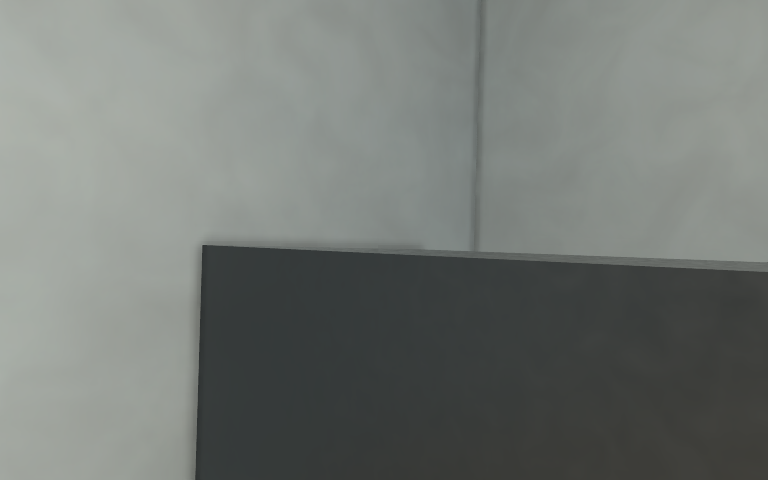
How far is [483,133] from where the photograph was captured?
9.148ft

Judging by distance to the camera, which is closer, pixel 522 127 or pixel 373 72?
pixel 373 72

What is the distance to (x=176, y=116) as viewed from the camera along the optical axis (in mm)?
1845

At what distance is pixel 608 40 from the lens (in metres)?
2.341

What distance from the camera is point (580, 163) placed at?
241.7 cm

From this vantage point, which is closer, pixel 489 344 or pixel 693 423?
pixel 693 423

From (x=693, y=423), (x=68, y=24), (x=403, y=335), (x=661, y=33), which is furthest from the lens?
(x=661, y=33)

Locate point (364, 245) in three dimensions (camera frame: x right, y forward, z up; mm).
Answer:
(-77, 2362, -22)

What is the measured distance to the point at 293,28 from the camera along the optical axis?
2125 millimetres

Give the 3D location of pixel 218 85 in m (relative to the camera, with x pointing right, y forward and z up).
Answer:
(-0.535, 1.937, 0.500)

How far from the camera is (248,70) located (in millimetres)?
2009

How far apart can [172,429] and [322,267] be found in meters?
0.841

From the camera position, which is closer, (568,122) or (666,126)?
(666,126)

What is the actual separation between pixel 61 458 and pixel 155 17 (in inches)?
50.88

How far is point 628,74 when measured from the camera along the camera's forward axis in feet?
7.472

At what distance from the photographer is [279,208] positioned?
6.883ft

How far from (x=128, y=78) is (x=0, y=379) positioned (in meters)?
0.889

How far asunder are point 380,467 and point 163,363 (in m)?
0.883

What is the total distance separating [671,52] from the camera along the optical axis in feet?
7.088

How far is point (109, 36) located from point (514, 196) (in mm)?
1700

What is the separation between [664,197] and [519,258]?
4.177 ft

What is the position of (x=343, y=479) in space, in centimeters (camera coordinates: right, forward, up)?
(-9.1, 135.0, -54.0)

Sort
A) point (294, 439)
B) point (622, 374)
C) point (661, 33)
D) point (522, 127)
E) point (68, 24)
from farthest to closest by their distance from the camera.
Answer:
point (522, 127)
point (661, 33)
point (68, 24)
point (294, 439)
point (622, 374)
